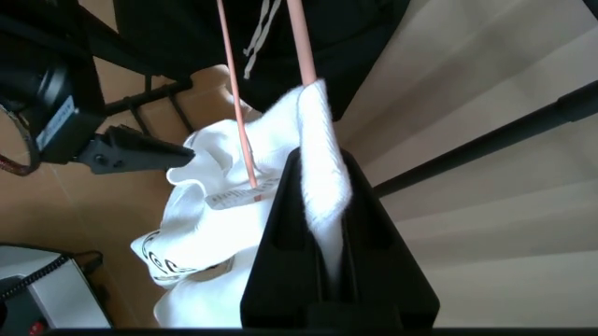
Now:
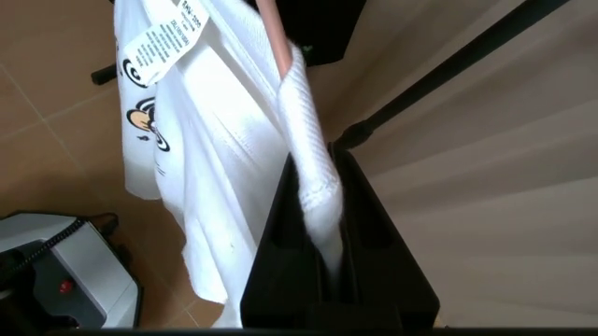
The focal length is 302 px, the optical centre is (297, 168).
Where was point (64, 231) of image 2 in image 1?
[45, 267]
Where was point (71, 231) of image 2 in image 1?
[52, 267]
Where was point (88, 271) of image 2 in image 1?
[63, 312]
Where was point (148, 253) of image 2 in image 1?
[127, 295]
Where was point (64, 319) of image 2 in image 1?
out of view
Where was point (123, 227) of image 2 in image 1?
[106, 265]
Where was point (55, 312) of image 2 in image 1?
out of view
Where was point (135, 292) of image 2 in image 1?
out of view
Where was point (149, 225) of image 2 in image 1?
[132, 265]
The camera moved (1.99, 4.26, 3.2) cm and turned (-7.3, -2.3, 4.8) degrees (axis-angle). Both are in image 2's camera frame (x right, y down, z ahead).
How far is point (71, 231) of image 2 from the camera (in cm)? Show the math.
Same point in image 1: (52, 267)
Lens distortion: small
Without the rotation = (52, 267) rotated by (7.3, 2.3, -4.8) degrees = (87, 242)
Disparity in x = 87 − 71 = 16 px
Pixels from centre = 87 − 297 = -210 px
Depth = (focal length × move right − pixels from centre × move ahead) / disparity = (302 × 1.99 − (-210) × 3.2) / 16 = (600.98 − (-672)) / 16 = 1272.98 / 16 = 79.6 cm
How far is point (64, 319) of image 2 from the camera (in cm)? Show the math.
Same point in image 1: out of view, so can't triangulate
Depth ≈ 77.3 cm
